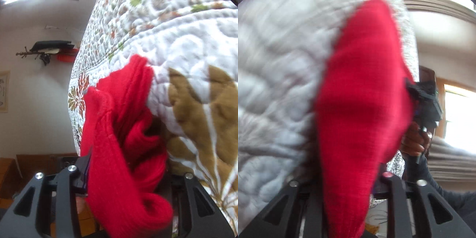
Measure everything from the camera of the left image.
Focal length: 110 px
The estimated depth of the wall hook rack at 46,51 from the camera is 137.7cm.
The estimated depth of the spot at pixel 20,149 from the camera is 157.0cm.
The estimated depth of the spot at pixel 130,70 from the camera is 9.0cm.
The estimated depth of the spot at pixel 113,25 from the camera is 12.5cm.
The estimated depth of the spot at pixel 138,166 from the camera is 8.3cm.
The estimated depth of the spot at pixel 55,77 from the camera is 189.9cm.
